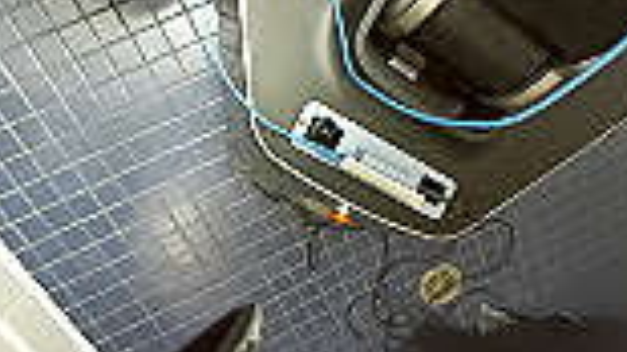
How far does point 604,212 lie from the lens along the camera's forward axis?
3.209 feet

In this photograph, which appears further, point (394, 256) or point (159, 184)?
point (394, 256)

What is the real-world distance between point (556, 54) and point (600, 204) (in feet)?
2.758

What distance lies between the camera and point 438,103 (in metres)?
0.473

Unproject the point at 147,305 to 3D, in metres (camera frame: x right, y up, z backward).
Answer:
(-0.371, -0.290, -0.798)

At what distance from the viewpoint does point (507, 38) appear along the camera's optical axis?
33.8 cm

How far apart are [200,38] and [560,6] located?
569 millimetres

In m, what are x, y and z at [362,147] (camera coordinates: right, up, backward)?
(0.055, 0.032, -0.414)

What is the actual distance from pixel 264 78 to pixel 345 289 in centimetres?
64.6

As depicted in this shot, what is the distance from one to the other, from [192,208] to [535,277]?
921 mm

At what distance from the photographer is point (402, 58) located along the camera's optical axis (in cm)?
44.8

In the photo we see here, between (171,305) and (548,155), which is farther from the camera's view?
(171,305)

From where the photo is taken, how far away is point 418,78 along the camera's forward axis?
463 millimetres

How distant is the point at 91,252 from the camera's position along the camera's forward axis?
2.428 ft

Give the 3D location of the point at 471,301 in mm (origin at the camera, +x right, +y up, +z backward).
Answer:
(424, -338, -979)

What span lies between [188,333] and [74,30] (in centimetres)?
66.9

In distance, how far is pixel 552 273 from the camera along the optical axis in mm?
1005

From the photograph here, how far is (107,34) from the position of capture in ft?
2.096

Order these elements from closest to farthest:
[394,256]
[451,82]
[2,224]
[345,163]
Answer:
[345,163] → [451,82] → [2,224] → [394,256]

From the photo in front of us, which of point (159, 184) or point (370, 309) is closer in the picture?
point (159, 184)

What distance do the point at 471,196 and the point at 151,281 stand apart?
672mm

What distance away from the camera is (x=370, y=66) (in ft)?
1.228

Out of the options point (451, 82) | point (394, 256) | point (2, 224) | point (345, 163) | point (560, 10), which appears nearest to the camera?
point (560, 10)
